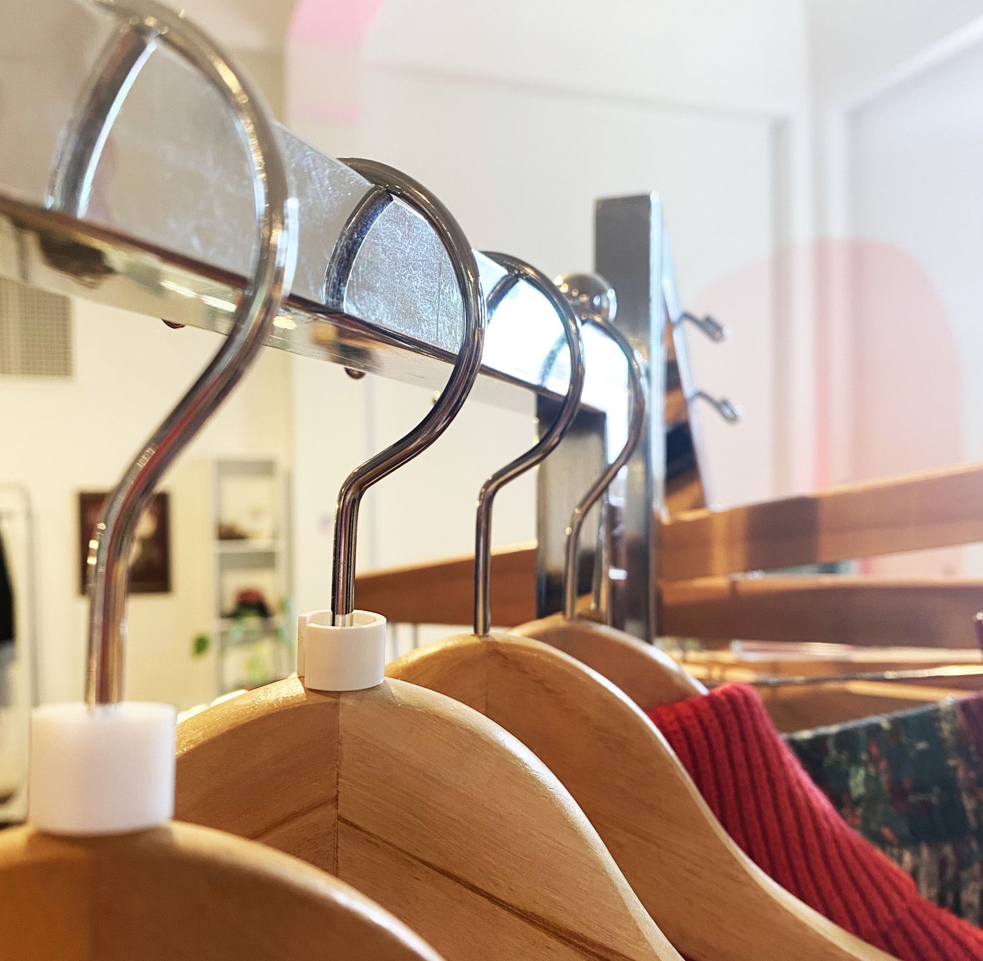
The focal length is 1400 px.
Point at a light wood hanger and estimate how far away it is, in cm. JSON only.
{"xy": [413, 775], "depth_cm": 23.5}
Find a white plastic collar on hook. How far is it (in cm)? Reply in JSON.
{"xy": [100, 768], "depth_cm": 18.5}
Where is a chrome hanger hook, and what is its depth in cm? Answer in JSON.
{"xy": [446, 395], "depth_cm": 24.7}
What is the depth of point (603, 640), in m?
0.343
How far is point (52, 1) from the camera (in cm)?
18.2
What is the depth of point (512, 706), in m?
0.295
